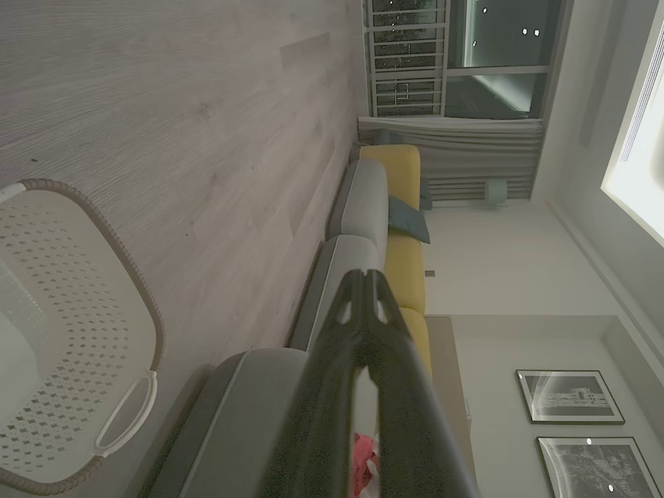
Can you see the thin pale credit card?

No.

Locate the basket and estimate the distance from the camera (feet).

[70, 276], 1.5 ft

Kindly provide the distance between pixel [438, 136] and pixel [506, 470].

11.6 ft.

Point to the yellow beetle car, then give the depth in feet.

Not in this picture.

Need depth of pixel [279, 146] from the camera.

4.7 ft.

